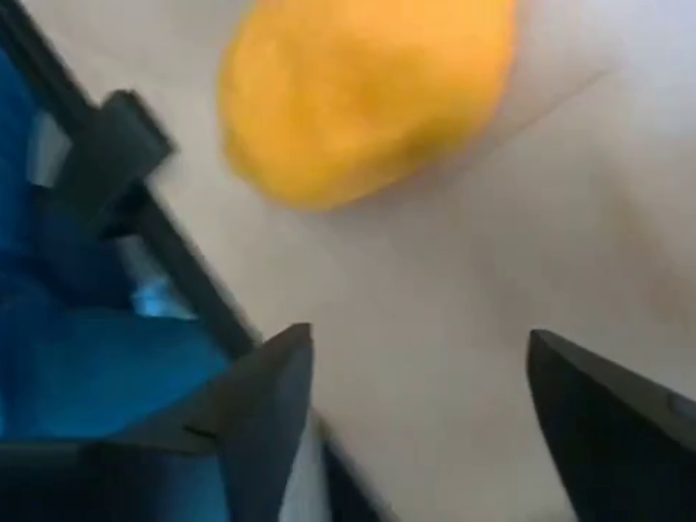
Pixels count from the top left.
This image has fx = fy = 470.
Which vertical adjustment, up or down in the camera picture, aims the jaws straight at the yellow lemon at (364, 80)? Up.
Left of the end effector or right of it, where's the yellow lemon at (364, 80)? Left.
